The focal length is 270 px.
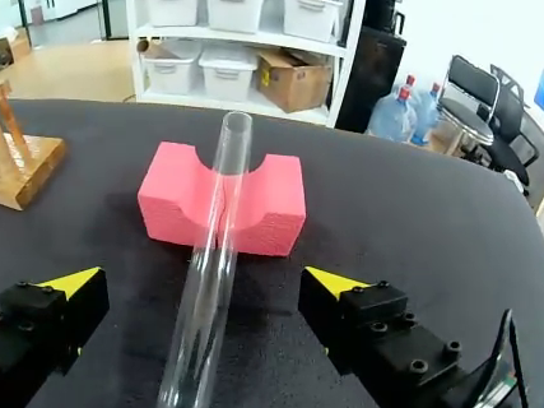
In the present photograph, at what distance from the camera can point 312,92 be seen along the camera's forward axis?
4.658 feet

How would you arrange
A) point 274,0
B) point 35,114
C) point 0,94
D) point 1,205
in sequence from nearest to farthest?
1. point 0,94
2. point 1,205
3. point 35,114
4. point 274,0

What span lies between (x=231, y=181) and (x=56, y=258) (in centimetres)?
11.2

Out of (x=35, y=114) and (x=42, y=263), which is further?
(x=35, y=114)

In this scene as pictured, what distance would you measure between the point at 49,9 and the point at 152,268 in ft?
15.894

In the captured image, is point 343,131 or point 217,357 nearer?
point 217,357

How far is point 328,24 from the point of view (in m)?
1.079

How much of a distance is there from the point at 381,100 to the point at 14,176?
5.172ft

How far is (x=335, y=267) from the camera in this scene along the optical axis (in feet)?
0.510

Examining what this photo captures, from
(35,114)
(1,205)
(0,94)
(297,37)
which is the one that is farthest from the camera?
(297,37)

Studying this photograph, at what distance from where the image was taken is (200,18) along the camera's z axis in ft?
3.587

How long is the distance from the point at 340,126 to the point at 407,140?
479 mm

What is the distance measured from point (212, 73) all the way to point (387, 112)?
38.08 inches

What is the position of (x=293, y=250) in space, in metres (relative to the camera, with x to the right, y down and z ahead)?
(0.013, 0.027, 0.157)

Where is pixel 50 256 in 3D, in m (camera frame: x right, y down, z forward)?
(-0.124, 0.035, 0.115)

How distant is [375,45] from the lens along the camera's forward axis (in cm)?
125.0

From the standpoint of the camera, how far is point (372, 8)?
121.0 cm

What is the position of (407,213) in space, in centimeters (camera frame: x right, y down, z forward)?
(11.0, 1.0, 19.9)

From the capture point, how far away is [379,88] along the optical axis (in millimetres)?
1453

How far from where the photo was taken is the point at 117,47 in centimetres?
228.3

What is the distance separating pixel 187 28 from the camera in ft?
3.447

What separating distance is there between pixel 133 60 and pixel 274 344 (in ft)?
4.981

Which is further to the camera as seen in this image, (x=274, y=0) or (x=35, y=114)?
(x=274, y=0)
